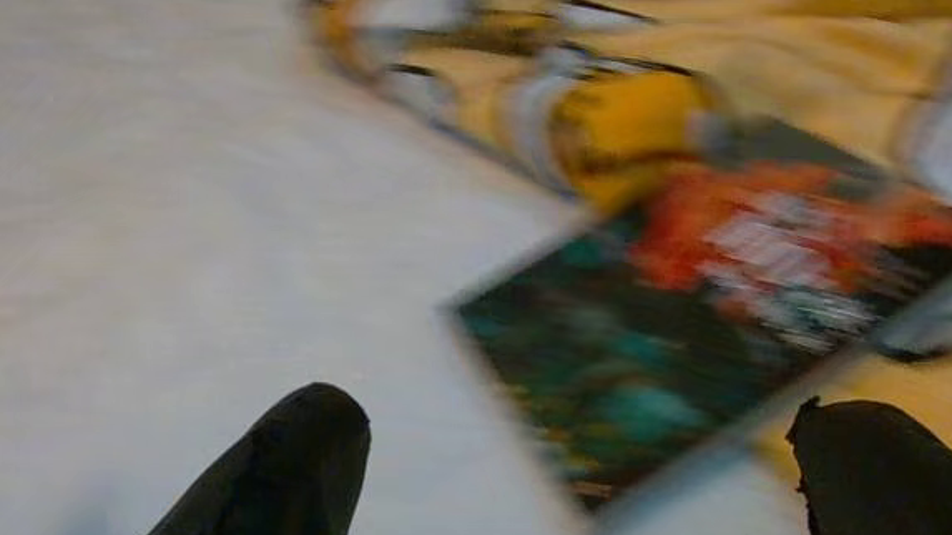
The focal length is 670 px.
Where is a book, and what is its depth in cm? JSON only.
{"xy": [637, 343], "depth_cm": 28.4}
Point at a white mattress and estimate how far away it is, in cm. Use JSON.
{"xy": [230, 231], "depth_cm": 40.8}
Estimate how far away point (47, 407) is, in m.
0.329
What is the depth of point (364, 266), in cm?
36.6
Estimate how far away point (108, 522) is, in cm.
28.7
